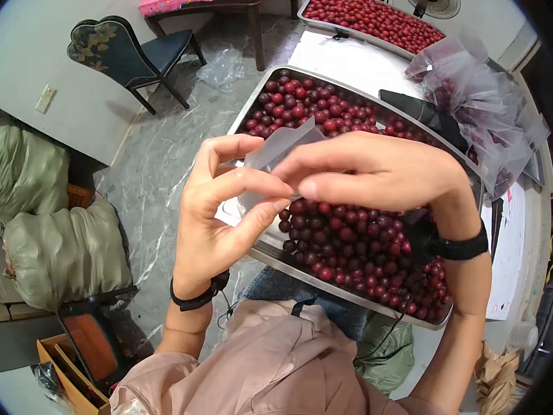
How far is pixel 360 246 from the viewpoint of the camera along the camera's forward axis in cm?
33.9

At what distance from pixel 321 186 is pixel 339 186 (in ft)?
0.042

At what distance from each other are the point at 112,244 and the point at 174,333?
1208 millimetres

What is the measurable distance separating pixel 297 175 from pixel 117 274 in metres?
1.485

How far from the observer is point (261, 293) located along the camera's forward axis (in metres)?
0.533

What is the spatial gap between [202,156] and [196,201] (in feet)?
0.142

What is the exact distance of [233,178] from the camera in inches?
5.75

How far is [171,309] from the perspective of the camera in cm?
26.3

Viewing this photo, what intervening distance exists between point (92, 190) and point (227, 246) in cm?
188.6

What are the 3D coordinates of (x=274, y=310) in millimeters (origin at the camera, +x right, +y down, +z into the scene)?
(-2, 249, 475)

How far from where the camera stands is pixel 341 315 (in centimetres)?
49.6

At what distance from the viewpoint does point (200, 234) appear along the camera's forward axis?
15.2 cm

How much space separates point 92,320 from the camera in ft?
2.265

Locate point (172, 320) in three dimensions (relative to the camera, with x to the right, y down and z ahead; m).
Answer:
(-0.158, 0.176, 0.266)

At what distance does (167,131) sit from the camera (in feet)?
4.513

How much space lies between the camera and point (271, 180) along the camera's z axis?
0.154m

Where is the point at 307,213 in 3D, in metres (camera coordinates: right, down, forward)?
(0.051, 0.010, 0.355)
